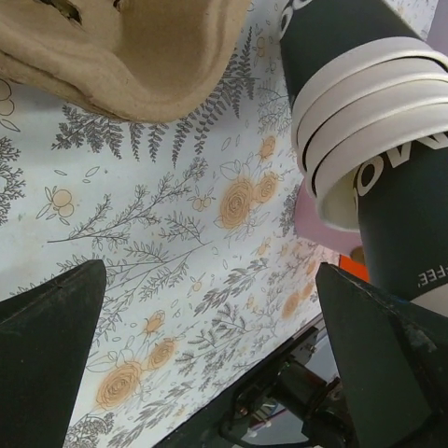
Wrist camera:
If I tell someone standing where the camera is to look left of the brown pulp cup carrier to find the black cup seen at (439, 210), is that correct advice?
Answer:
no
If the black cup tows the brown pulp cup carrier behind it, which way is the pair heading in the image, left or right?
Answer:
right
